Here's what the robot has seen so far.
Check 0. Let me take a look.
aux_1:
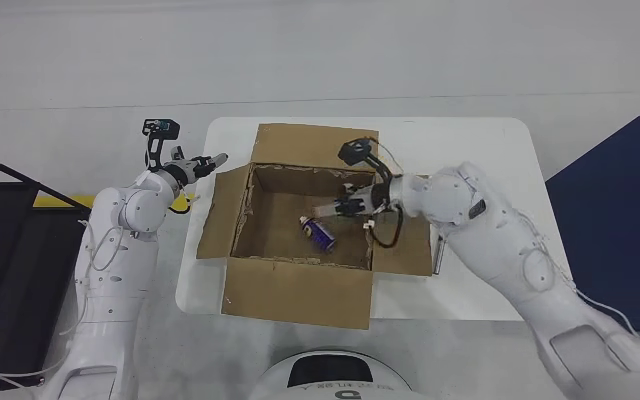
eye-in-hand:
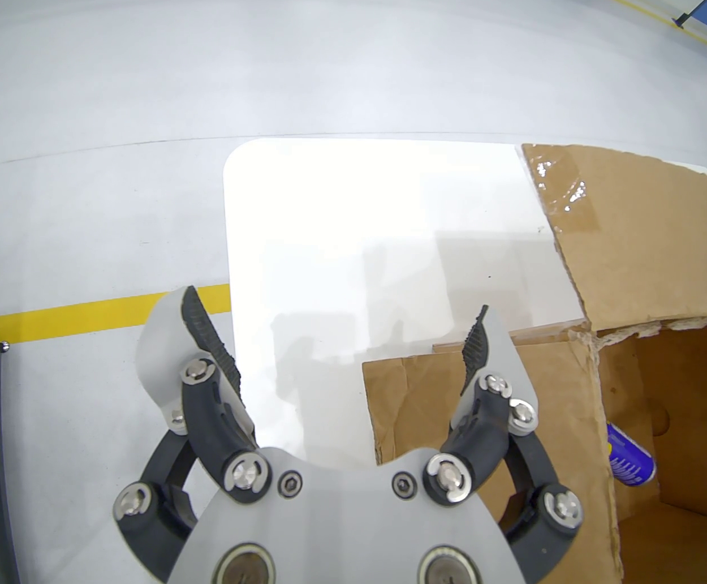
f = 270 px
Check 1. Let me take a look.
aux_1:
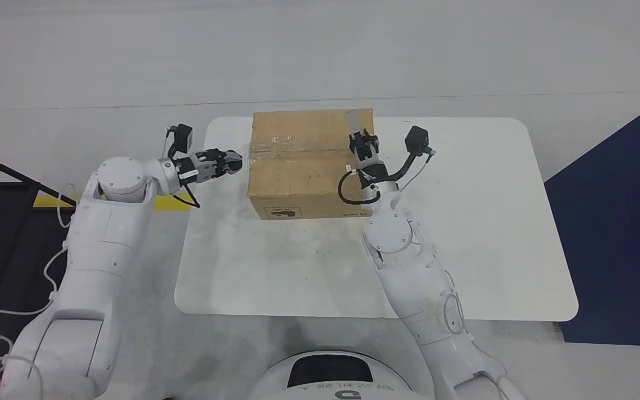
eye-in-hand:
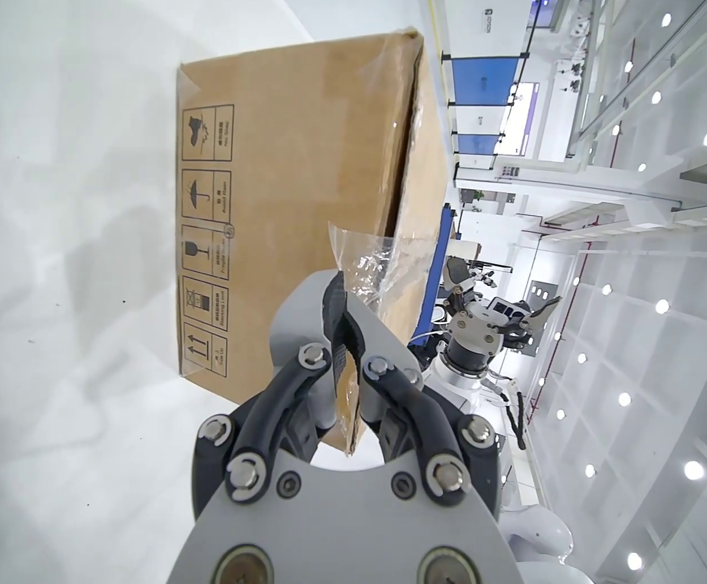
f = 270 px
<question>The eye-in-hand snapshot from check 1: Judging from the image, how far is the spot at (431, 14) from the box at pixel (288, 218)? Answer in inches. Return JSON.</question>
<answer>{"value_in": 160.6}</answer>
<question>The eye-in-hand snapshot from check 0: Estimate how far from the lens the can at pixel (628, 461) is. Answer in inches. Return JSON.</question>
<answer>{"value_in": 9.8}</answer>
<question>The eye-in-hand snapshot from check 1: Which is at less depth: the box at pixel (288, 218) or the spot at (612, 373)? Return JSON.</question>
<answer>{"value": "box at pixel (288, 218)"}</answer>
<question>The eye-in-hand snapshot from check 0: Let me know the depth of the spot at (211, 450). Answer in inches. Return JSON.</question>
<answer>{"value_in": 2.6}</answer>
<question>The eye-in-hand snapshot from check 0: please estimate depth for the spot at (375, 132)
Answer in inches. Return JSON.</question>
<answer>{"value_in": 44.3}</answer>
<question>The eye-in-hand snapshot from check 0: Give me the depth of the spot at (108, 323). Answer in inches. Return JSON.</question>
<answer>{"value_in": 31.0}</answer>
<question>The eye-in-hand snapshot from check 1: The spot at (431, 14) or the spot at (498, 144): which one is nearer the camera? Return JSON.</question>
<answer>{"value": "spot at (431, 14)"}</answer>
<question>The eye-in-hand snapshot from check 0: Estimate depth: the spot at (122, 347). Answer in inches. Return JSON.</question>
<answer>{"value_in": 30.7}</answer>
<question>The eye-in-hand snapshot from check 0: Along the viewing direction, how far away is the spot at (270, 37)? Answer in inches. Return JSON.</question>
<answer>{"value_in": 46.0}</answer>
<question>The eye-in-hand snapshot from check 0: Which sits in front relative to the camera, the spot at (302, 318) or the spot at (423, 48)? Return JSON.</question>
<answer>{"value": "spot at (302, 318)"}</answer>
